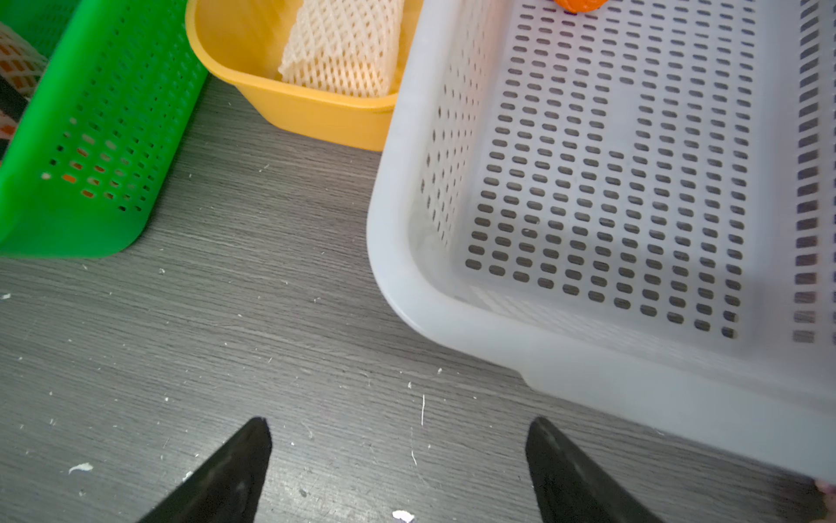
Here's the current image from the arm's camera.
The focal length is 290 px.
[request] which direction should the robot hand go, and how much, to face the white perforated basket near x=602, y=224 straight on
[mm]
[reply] right: 138 mm; up: 20 mm
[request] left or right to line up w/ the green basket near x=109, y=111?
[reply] left
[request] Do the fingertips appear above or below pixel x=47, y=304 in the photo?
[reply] below
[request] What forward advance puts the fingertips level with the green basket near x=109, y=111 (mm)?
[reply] 116 mm
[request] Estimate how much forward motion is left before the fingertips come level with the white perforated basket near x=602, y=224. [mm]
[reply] 133 mm
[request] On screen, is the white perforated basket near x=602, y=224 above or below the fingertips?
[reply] above
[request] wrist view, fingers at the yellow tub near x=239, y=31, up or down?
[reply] up
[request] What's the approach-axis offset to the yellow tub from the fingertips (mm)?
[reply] 187 mm
